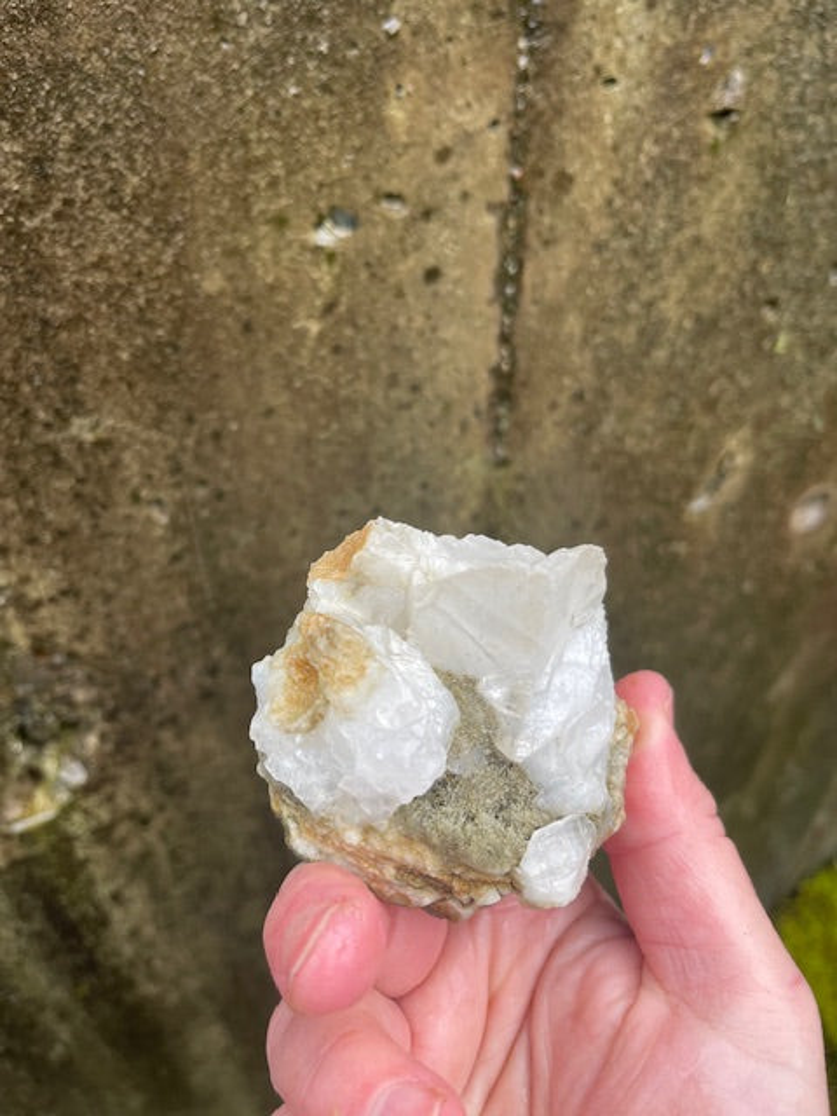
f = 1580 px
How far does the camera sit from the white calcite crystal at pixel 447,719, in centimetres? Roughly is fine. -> 29
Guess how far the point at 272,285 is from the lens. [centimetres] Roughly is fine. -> 34
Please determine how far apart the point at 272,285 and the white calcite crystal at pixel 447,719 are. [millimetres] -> 109
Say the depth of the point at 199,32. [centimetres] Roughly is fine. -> 31
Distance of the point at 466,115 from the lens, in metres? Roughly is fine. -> 0.34
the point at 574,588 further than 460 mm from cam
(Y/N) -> N
